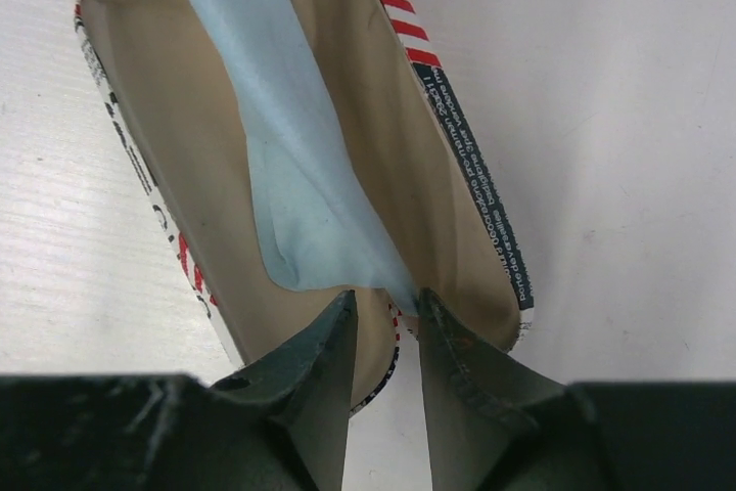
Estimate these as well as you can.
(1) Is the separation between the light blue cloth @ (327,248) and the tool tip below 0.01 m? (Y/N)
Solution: N
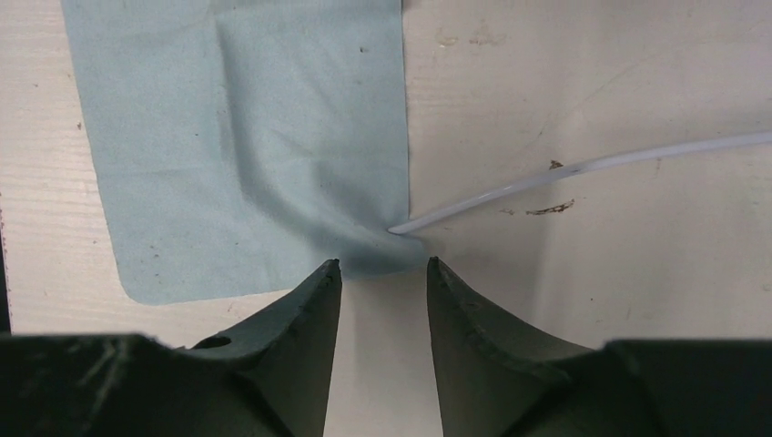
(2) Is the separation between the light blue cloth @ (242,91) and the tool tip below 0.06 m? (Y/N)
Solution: N
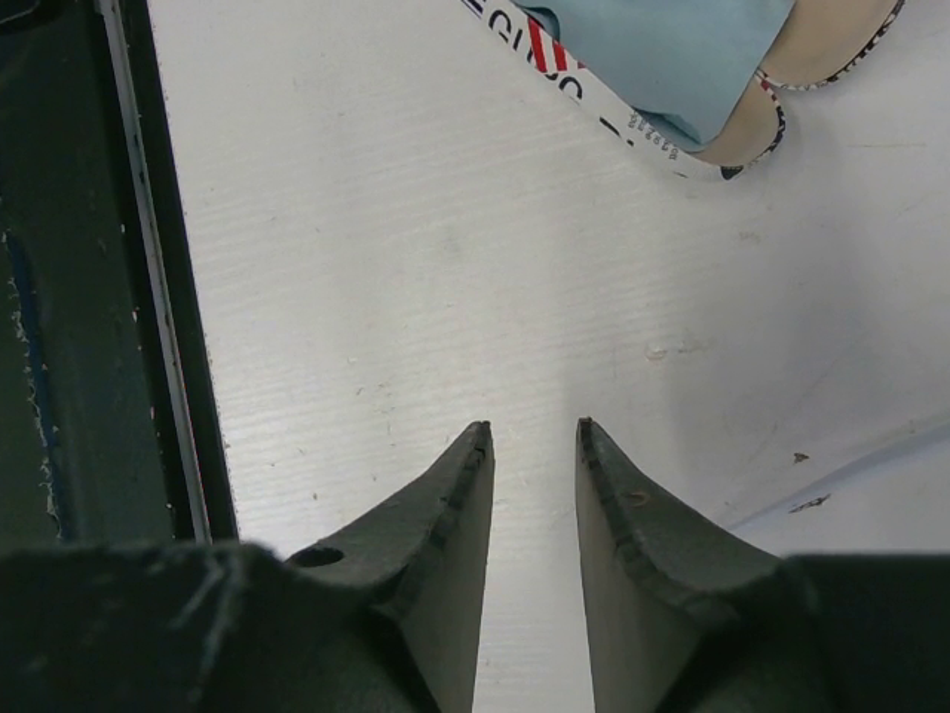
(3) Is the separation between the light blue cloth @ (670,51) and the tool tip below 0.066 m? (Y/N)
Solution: N
